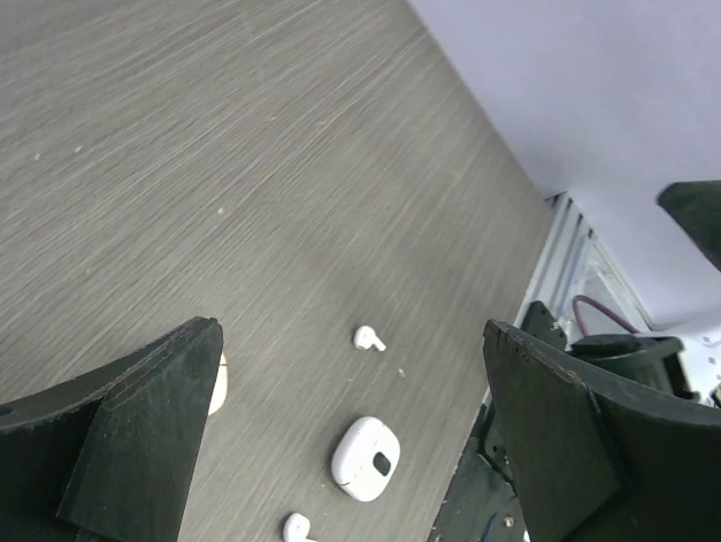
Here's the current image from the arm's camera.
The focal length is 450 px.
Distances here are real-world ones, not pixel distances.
The estimated distance from pixel (227, 371) to pixel (98, 480) is 0.217 m.
Pixel (657, 294) appears at a camera distance of 0.679 m.
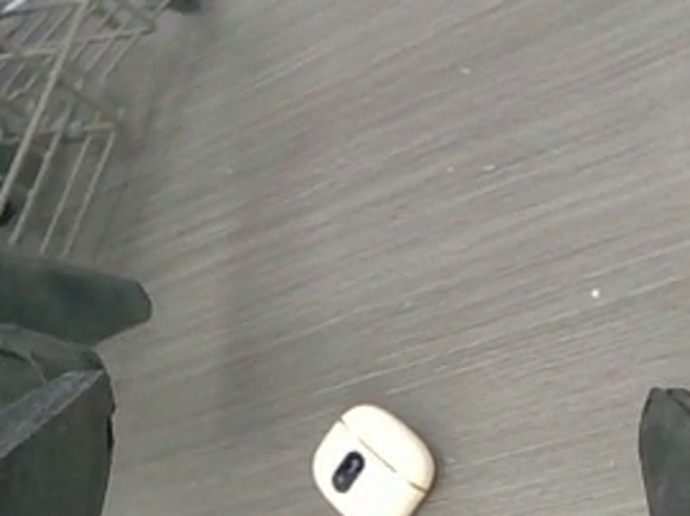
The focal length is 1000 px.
The estimated distance from pixel (192, 90) to pixel (645, 274) is 0.339 m.
Pixel (537, 351) appears at a camera distance of 0.415 m.
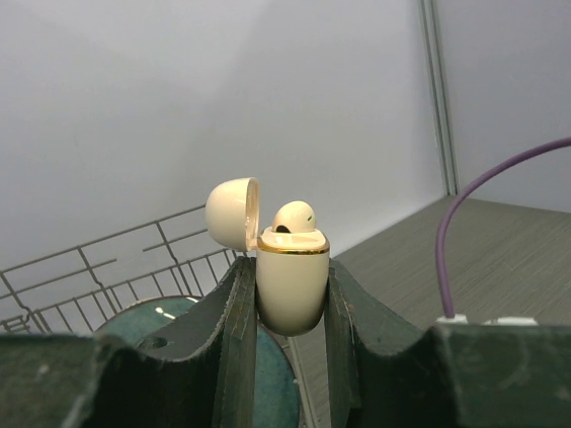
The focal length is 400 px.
The estimated distance from pixel (562, 118) to pixel (463, 129) is 0.236 m.
Pixel (424, 286) appears at a camera distance of 0.669 m.
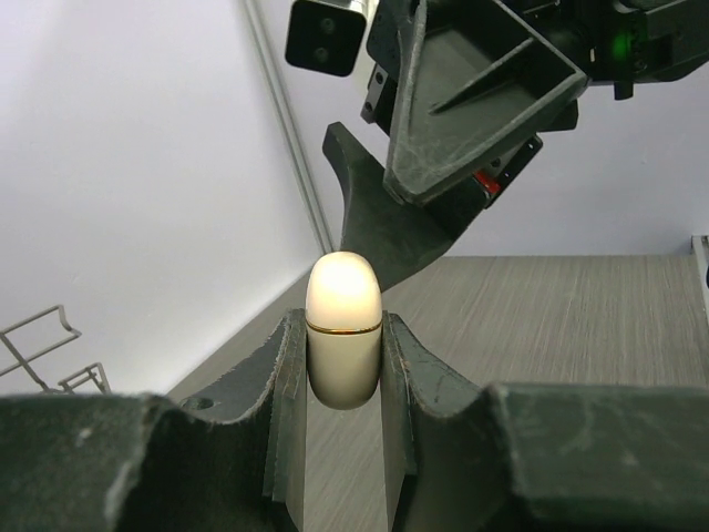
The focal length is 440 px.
The estimated distance from pixel (497, 311) to pixel (381, 197) is 0.477 m.
Pixel (497, 311) appears at a camera distance of 0.656 m.
